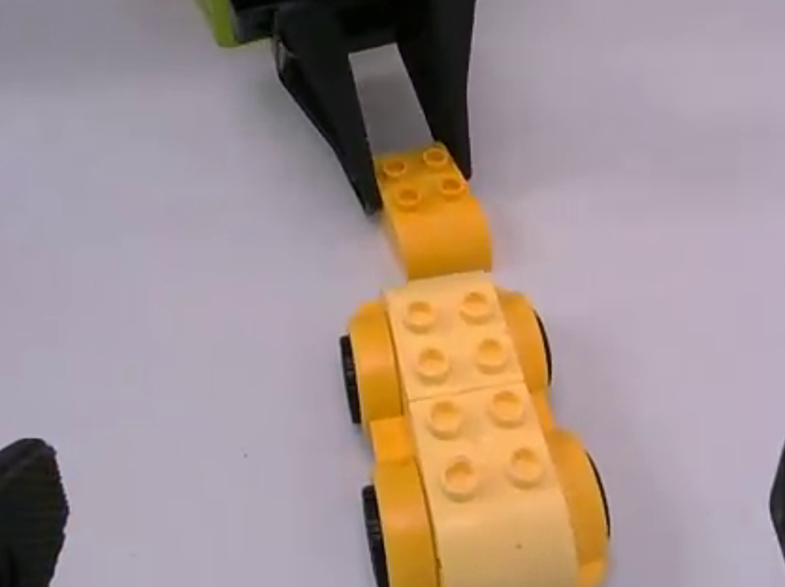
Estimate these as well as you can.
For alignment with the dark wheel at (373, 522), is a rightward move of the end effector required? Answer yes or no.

no

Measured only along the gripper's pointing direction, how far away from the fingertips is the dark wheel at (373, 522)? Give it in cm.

6.0

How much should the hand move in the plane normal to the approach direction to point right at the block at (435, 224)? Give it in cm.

0.7 to the right, 4.5 down

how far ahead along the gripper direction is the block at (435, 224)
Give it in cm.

15.9

